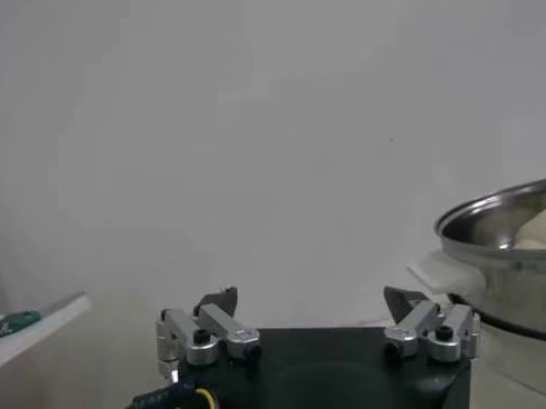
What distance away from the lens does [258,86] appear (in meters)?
0.657

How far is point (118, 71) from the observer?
2.211 feet

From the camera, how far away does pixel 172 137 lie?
26.78 inches

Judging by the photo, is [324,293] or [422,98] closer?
[422,98]

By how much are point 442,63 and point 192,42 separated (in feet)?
1.450

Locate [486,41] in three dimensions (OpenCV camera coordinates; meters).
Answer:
(0.373, -0.284, 0.616)

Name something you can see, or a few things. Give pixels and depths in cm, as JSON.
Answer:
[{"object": "steamer", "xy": [545, 283], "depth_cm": 25.4}]

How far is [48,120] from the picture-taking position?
69.5 centimetres

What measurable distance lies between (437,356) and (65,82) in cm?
75.5

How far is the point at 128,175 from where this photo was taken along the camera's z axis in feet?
2.281

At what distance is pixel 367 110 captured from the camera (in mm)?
646

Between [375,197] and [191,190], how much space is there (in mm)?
340

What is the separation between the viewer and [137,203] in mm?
700

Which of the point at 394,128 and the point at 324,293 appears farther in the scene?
the point at 324,293

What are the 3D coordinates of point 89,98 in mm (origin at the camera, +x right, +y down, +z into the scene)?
(-334, -194, 684)

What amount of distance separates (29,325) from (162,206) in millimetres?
276

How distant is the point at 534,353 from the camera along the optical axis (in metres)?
0.278

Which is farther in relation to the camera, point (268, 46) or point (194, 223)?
point (194, 223)
